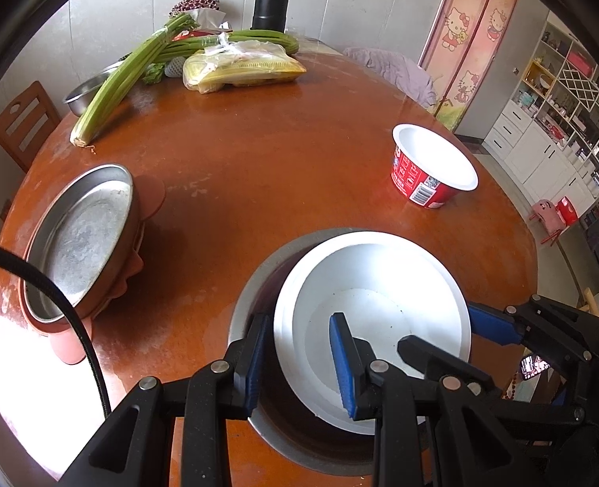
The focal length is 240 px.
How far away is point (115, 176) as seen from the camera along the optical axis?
156 millimetres

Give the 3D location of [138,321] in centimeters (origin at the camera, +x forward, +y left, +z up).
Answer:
(14.2, 11.8, -5.5)

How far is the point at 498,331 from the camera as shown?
9.7 cm

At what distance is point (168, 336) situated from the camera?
141 mm

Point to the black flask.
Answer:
(271, 4)

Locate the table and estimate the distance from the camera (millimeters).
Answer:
(285, 158), 253 millimeters

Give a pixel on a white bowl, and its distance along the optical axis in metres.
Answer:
(379, 309), 0.147 metres

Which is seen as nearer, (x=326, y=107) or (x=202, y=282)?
(x=202, y=282)

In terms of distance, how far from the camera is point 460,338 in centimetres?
10.5

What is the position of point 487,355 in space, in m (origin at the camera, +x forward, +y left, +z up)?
(0.160, -0.177, -0.102)

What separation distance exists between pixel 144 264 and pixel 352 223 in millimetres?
182

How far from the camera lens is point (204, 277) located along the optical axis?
0.555ft

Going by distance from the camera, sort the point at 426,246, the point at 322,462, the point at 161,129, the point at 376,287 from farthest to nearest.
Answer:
the point at 161,129 → the point at 426,246 → the point at 376,287 → the point at 322,462

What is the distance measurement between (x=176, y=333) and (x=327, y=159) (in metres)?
0.227

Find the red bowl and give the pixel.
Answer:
(432, 166)

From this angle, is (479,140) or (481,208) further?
(479,140)

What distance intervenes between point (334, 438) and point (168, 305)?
5.45 inches

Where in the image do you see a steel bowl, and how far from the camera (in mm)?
(245, 309), 117 mm

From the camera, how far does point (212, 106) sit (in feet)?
1.022

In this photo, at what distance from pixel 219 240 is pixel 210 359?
93 mm

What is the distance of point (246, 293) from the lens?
122mm

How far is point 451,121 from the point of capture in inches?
68.79

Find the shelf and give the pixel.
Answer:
(558,95)
